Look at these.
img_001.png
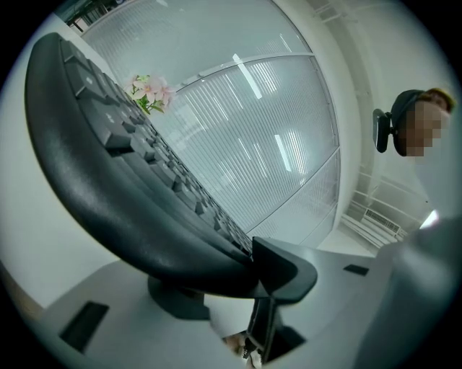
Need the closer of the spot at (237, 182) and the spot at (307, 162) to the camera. Looks like the spot at (237, 182).
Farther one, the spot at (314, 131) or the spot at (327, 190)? The spot at (327, 190).
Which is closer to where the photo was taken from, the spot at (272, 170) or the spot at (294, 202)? Looks like the spot at (272, 170).
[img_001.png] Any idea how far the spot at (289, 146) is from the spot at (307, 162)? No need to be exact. About 29cm apart.
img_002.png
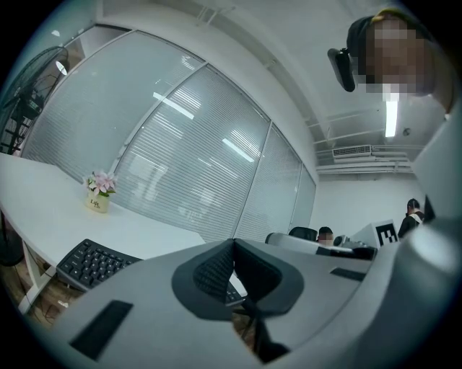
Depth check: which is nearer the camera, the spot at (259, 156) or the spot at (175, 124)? The spot at (175, 124) sits closer.
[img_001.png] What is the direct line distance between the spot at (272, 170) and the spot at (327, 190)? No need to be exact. Best guess: 111cm.
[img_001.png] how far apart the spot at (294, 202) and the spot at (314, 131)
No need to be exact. My estimate is 68cm.
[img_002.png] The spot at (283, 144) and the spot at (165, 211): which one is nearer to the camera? Closer: the spot at (165, 211)
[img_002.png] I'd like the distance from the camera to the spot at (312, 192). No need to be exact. About 219cm from the camera.
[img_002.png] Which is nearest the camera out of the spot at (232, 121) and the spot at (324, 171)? It's the spot at (232, 121).
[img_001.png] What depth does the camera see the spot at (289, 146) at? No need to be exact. 73cm from the camera.
